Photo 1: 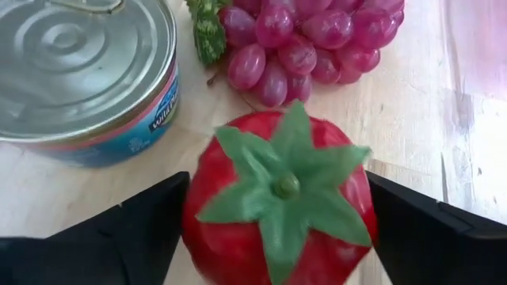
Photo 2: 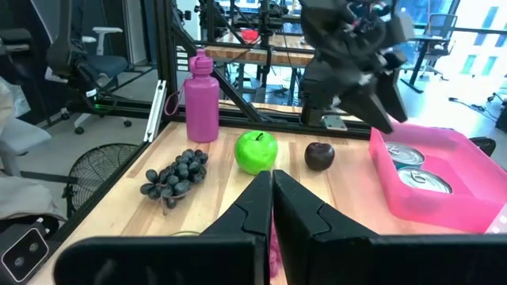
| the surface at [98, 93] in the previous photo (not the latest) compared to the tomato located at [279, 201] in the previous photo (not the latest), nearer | The tomato located at [279, 201] in the previous photo (not the latest) |
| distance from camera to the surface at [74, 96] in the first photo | 9.2 centimetres |
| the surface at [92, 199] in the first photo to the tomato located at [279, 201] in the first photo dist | 9.3 centimetres |
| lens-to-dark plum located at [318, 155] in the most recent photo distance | 48.8 centimetres |
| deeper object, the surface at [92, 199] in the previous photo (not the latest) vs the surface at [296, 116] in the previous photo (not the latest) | The surface at [92, 199] in the previous photo (not the latest) |
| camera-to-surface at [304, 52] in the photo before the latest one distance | 11.5 centimetres |
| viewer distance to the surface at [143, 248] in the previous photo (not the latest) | 6.9 centimetres |
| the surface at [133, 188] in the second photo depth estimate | 43.2 centimetres |
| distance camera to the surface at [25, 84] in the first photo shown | 9.1 centimetres |
